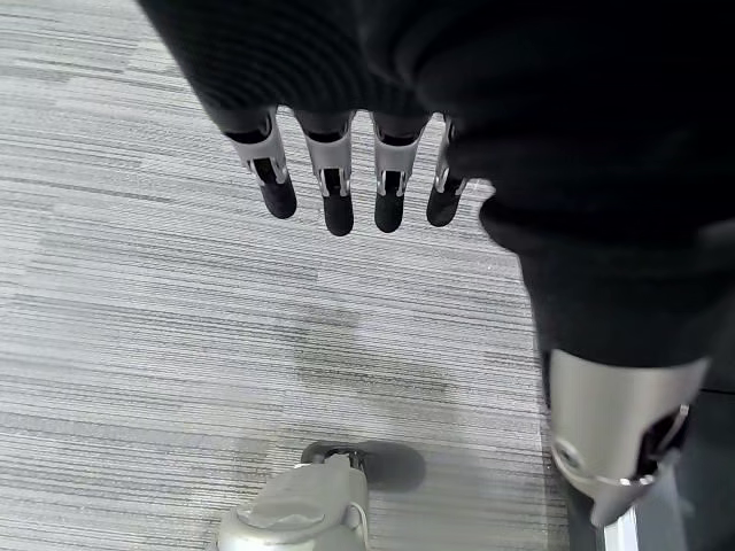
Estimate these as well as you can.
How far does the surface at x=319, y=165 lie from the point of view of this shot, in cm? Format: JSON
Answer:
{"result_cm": 15.6}
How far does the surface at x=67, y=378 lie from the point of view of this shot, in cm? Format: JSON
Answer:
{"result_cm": 50.2}
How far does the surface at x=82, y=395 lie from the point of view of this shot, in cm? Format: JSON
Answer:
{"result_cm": 49.7}
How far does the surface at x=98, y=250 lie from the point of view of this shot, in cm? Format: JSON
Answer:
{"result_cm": 56.4}
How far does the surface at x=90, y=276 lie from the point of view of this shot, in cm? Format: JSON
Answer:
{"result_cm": 55.0}
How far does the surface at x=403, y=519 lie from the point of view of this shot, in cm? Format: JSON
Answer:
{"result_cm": 48.9}
